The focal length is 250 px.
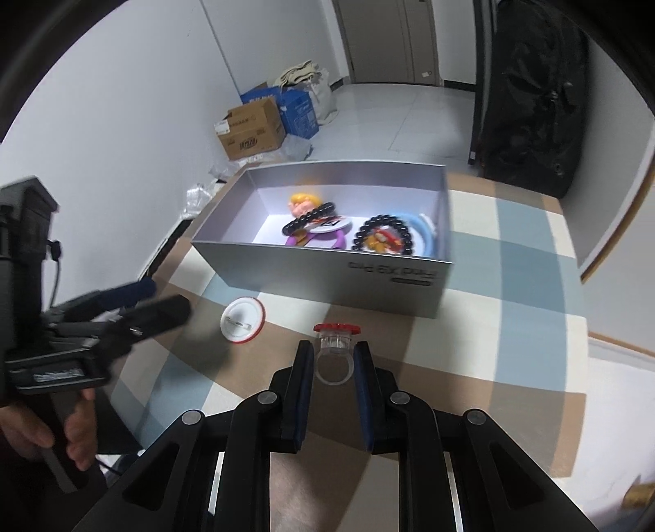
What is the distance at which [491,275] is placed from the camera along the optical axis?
17.4 centimetres

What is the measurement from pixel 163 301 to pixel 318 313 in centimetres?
11.1

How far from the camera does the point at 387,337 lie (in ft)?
0.551

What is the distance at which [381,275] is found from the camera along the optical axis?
5.55 inches

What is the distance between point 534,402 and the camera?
0.375 feet

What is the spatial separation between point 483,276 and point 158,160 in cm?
113.8

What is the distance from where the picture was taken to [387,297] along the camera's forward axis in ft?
0.525

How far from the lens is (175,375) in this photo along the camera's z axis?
0.179 meters

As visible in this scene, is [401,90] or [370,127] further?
[401,90]

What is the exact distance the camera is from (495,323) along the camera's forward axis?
0.153 metres

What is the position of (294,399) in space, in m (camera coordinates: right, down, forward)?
(-0.014, 0.039, 0.078)

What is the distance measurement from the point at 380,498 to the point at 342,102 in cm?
209.7

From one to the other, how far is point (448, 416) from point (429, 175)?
0.557 feet

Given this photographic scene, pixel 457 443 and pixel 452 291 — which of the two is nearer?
pixel 457 443

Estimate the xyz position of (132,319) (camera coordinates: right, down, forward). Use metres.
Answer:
(-0.102, 0.018, 0.096)

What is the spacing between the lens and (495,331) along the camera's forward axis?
0.150m

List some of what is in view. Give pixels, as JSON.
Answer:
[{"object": "clear ring", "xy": [334, 352]}]

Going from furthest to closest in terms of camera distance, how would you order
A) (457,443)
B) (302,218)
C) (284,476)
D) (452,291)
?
1. (302,218)
2. (452,291)
3. (284,476)
4. (457,443)
